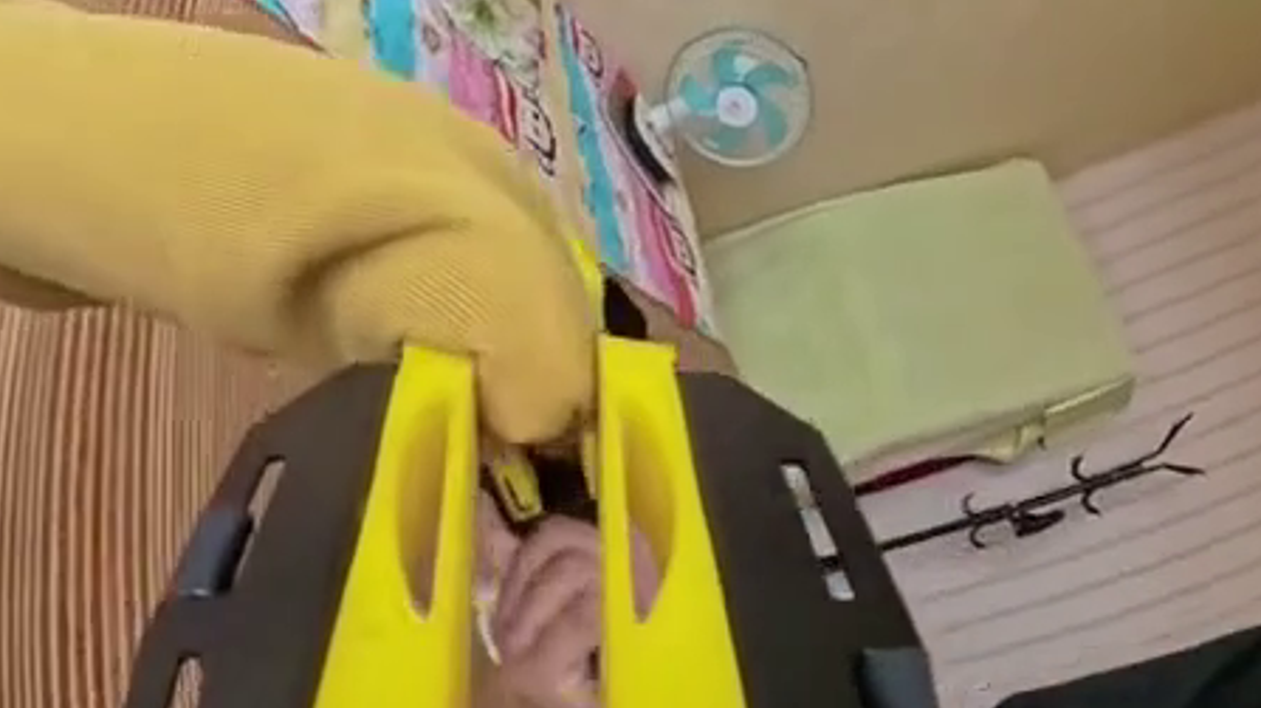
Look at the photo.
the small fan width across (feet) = 1.3
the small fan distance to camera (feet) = 6.5
